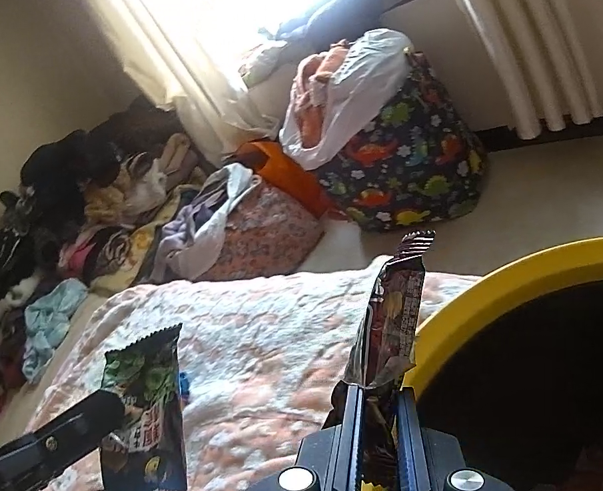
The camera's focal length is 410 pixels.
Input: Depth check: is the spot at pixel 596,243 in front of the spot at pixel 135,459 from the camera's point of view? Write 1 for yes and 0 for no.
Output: 0
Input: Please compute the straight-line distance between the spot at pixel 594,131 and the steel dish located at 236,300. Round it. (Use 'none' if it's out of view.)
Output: none
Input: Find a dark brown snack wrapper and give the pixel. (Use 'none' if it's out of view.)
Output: 394,315
